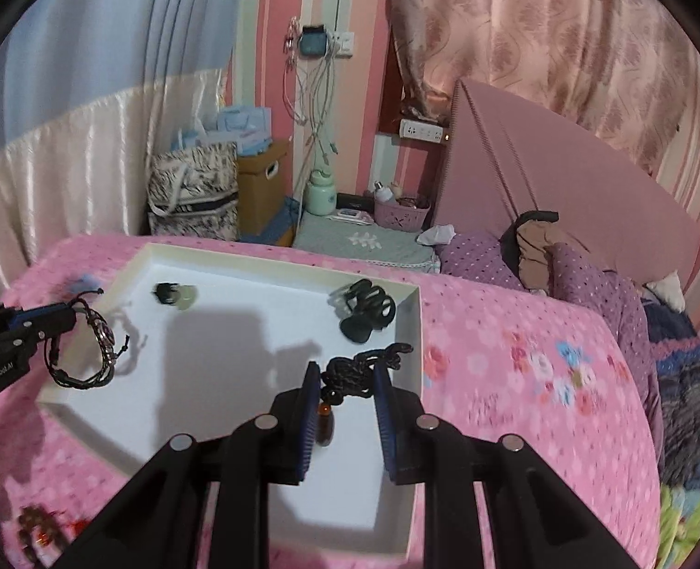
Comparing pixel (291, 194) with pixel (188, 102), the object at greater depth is pixel (291, 194).
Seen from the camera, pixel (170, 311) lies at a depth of 26 cm.
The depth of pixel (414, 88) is 75 cm.
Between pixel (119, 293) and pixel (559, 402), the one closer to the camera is pixel (559, 402).
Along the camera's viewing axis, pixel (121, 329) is 23 cm out.
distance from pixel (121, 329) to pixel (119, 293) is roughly 5 cm
